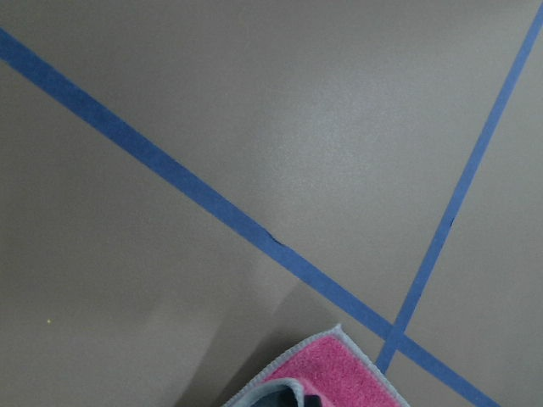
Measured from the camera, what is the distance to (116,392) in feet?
0.552

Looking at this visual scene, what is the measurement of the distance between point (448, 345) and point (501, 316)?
0.173 feet

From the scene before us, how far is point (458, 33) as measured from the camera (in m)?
0.267

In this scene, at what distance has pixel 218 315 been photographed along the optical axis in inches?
7.38

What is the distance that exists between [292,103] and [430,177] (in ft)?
0.343

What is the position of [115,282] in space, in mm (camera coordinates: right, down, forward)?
(-67, 33, 170)

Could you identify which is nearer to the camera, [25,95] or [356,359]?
[25,95]

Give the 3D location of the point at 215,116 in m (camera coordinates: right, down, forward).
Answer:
(-0.027, -0.043, 0.192)

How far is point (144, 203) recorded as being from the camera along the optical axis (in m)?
0.176

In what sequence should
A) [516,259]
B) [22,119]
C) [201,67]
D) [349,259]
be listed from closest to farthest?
[22,119] < [201,67] < [349,259] < [516,259]

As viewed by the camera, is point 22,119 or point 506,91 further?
point 506,91

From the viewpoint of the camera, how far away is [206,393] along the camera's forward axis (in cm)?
18.4

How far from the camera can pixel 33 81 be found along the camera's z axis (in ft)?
0.525

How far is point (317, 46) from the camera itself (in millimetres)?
218

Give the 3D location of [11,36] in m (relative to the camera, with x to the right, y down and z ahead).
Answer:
(-0.105, -0.068, 0.157)

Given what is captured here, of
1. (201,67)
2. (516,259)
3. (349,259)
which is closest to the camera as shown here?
(201,67)

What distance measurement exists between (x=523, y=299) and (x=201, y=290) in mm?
237

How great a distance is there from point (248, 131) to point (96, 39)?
0.078 m

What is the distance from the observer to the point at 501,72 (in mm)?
284

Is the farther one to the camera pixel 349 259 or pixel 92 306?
pixel 349 259

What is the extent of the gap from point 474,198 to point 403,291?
0.086 m

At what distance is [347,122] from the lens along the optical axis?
22.5 cm

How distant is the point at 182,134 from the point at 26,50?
2.75 inches
